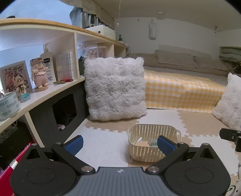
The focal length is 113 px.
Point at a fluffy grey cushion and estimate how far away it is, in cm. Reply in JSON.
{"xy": [115, 89], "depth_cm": 59.1}
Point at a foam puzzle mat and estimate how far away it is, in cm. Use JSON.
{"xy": [102, 144], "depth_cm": 48.6}
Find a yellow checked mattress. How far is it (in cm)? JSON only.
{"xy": [180, 92], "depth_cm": 66.4}
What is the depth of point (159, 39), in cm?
169.0
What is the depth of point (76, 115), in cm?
59.9
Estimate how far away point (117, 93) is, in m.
0.601
